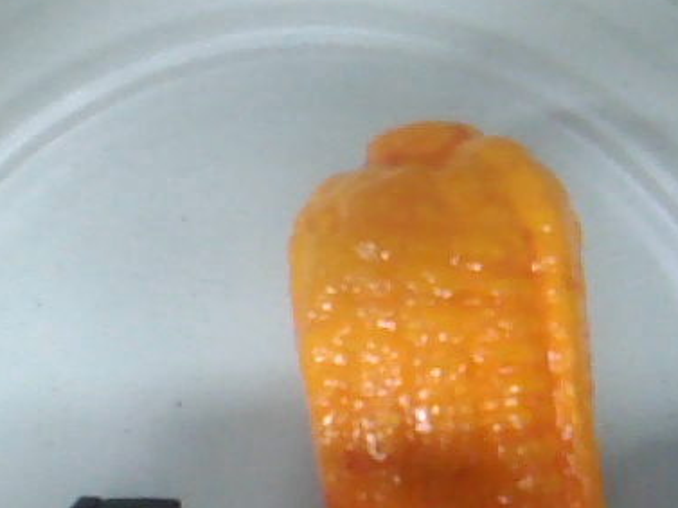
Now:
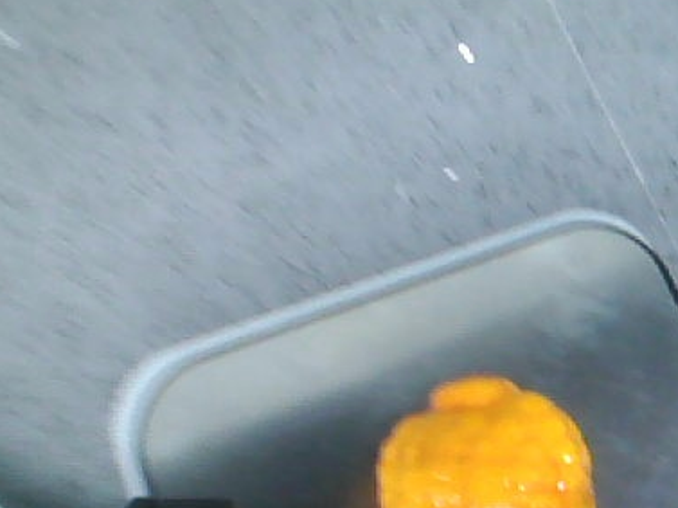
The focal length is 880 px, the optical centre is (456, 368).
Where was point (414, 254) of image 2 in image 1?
out of view
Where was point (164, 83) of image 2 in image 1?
out of view
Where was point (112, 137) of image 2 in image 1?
out of view
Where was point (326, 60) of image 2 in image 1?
out of view
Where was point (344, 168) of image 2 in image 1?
out of view
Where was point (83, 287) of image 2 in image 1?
out of view
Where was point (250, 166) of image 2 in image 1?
out of view
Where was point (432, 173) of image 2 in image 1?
out of view
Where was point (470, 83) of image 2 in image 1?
out of view
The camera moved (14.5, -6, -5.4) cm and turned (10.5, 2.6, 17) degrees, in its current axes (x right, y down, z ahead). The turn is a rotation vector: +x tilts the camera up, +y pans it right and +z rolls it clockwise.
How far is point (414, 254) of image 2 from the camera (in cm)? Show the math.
Match in image 1: out of view, so can't triangulate
Depth ≈ 25.9 cm
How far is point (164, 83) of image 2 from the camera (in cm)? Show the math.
Match in image 1: out of view, so can't triangulate
Depth ≈ 26.3 cm
